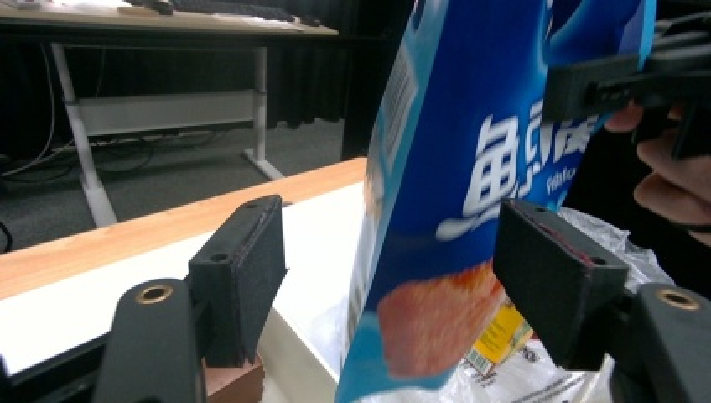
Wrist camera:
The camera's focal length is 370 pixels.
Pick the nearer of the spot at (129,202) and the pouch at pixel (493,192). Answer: the pouch at pixel (493,192)
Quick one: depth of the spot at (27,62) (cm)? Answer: 145.1 centimetres
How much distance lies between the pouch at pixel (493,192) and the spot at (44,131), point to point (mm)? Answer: 2050 millimetres
